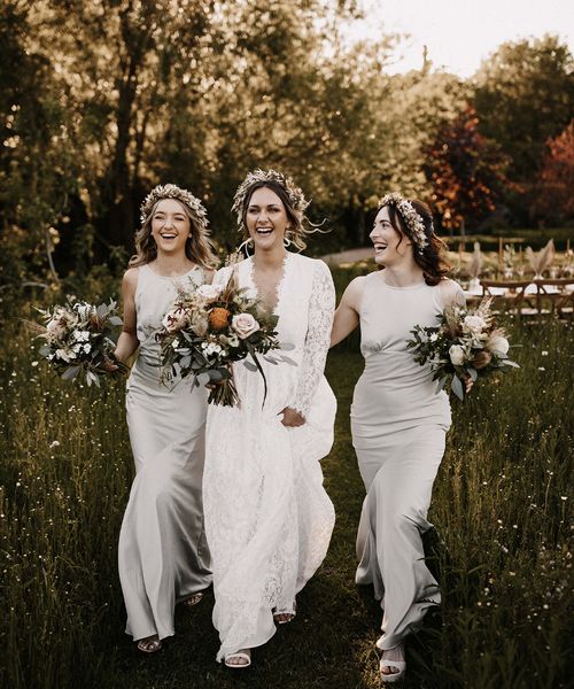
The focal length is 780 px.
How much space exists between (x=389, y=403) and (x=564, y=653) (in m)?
1.85

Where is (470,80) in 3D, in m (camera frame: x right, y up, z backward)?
(11.57, 16.65, -49.47)

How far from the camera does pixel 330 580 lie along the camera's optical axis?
5066 millimetres

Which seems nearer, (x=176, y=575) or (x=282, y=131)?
(x=176, y=575)

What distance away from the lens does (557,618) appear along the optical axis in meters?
3.05

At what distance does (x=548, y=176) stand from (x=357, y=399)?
112 feet

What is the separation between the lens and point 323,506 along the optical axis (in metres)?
4.73

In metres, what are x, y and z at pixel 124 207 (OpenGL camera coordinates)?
(-3.07, 2.59, -14.77)

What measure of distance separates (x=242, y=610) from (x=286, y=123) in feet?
38.5

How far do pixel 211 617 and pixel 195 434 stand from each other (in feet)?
3.46

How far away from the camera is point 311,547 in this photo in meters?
4.73

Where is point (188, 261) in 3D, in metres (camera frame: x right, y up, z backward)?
(-0.64, 0.54, -5.11)

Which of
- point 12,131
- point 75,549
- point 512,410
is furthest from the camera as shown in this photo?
point 12,131

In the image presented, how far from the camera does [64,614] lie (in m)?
3.78

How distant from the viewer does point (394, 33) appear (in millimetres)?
14383

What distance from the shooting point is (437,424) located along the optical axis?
4.50m

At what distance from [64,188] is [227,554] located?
30.5 feet

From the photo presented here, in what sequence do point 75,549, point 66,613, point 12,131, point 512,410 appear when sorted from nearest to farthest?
point 66,613 < point 75,549 < point 512,410 < point 12,131

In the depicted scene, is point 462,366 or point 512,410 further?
point 512,410

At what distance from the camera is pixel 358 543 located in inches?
192

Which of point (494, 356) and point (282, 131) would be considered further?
point (282, 131)

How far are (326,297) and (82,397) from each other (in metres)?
3.00

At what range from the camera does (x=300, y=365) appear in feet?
15.1
